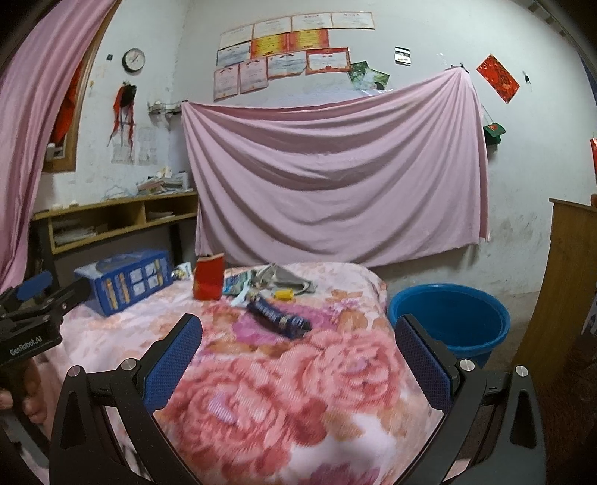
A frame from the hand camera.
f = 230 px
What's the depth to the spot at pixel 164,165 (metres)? 1.383 metres
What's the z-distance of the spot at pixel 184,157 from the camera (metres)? 1.374 metres
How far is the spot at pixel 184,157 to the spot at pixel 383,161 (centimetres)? 129.0 centimetres
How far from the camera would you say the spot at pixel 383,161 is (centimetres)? 110.8 centimetres
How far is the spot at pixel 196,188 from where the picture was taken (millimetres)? 1294 millimetres
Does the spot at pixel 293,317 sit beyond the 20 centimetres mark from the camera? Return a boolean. true
